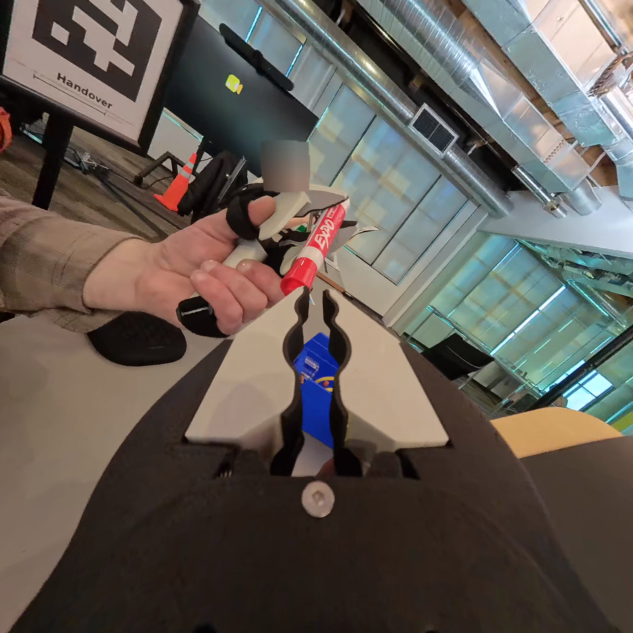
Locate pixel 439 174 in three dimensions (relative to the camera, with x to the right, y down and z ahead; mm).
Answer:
(2192, -2533, 4739)

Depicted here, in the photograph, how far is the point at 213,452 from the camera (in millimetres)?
61

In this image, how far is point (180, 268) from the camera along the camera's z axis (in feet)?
0.764

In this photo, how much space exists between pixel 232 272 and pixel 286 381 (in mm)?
154

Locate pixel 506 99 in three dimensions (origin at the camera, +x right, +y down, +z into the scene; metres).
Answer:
(1.835, -2.096, 2.560)

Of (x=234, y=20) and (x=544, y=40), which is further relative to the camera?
(x=234, y=20)

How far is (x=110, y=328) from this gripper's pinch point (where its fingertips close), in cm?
37.3

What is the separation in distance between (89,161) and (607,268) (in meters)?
6.410

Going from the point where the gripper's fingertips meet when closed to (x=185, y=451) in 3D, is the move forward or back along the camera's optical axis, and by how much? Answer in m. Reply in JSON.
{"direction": "back", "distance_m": 0.091}

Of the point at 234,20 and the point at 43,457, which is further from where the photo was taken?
the point at 234,20

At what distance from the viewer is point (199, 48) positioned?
289.5cm

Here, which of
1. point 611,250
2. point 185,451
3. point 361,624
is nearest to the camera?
point 361,624

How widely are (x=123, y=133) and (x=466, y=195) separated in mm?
5650

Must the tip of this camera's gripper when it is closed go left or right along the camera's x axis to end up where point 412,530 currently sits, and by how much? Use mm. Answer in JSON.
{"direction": "right", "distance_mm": 16}

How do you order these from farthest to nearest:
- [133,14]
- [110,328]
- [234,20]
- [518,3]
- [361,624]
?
[234,20] > [518,3] > [133,14] > [110,328] > [361,624]

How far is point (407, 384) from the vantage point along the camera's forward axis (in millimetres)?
79

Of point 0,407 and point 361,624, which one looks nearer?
point 361,624

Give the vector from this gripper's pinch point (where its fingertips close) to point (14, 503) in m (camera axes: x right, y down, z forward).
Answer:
(-0.242, 0.165, 0.060)

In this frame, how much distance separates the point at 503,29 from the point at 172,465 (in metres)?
3.210

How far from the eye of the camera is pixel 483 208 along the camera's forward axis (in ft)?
15.598

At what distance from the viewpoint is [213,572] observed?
0.135 feet

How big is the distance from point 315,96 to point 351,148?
3.036ft

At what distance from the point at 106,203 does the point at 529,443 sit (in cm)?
320.7

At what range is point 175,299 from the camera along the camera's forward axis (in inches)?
8.96

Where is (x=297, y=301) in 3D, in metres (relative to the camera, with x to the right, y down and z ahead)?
(-0.008, -0.007, 0.118)

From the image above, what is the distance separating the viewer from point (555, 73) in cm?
199.2

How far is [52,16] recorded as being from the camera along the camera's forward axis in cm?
40.7
